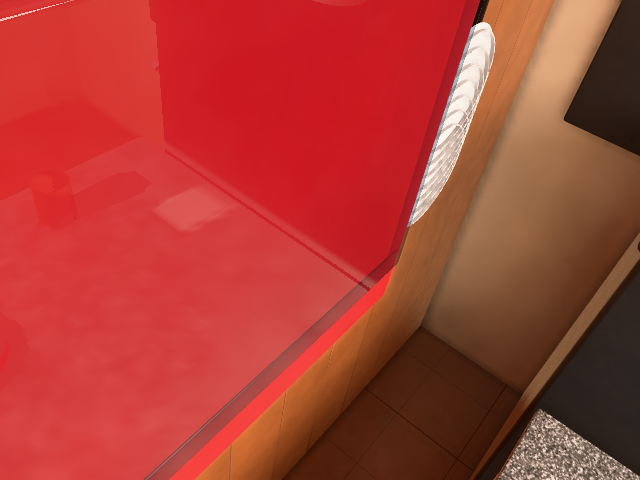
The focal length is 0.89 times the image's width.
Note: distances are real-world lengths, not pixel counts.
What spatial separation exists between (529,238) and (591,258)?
0.750ft

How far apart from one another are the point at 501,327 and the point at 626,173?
3.005ft

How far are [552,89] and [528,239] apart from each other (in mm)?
594

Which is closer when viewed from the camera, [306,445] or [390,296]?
[390,296]

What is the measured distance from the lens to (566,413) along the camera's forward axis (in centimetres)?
157.7

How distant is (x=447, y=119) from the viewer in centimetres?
115.5

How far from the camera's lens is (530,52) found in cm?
180.3

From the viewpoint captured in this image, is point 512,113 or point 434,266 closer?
point 512,113

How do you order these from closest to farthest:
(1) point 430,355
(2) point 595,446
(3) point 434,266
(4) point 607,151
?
(2) point 595,446 → (4) point 607,151 → (3) point 434,266 → (1) point 430,355

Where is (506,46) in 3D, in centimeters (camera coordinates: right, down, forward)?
(51.5, -53.4, 157.9)

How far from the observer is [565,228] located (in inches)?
81.29

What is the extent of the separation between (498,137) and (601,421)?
1.013 metres

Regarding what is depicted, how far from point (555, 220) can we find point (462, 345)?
2.878 ft

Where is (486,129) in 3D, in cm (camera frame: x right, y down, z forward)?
(54.5, -36.2, 187.3)

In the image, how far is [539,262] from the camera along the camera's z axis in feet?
7.243

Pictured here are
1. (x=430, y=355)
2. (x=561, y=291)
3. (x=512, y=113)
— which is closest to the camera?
(x=512, y=113)

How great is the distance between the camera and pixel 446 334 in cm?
274.9

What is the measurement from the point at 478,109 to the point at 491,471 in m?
1.192

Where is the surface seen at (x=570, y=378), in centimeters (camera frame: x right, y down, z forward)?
(66.0, 36.5, 150.6)

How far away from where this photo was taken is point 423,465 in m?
2.324

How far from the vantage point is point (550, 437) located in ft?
4.915

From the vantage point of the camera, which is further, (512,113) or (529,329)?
(529,329)

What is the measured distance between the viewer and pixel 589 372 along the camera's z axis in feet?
4.779
